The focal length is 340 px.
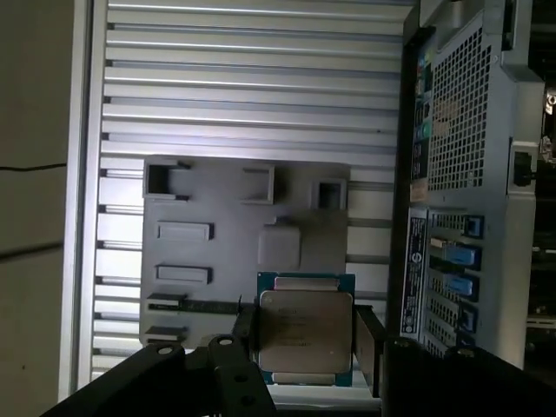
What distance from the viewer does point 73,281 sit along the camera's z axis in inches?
14.85

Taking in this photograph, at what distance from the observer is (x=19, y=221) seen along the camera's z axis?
120.5cm

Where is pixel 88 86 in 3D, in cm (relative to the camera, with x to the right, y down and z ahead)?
(-21.2, -14.0, 37.8)

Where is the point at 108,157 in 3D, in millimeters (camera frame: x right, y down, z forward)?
(-188, -61, 375)

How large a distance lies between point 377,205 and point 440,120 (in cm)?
11.2

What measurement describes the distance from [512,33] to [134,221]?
14.41 inches

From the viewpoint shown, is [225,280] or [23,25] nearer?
[225,280]

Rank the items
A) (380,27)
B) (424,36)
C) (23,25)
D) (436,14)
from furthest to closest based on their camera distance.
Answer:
(23,25) → (380,27) → (424,36) → (436,14)

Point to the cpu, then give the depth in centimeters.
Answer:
(304,324), 15.6 centimeters

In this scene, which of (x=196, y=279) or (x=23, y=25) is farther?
(x=23, y=25)

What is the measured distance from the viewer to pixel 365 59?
14.38 inches

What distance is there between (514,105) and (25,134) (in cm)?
145.1

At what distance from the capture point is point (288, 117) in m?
0.369

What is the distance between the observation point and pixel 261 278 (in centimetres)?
16.0

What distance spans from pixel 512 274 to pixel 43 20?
1555mm

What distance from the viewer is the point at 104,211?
1.237 feet

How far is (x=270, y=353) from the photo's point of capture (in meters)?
0.157

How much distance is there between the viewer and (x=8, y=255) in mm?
546

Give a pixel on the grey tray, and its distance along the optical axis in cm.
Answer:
[230,261], 36.8 cm
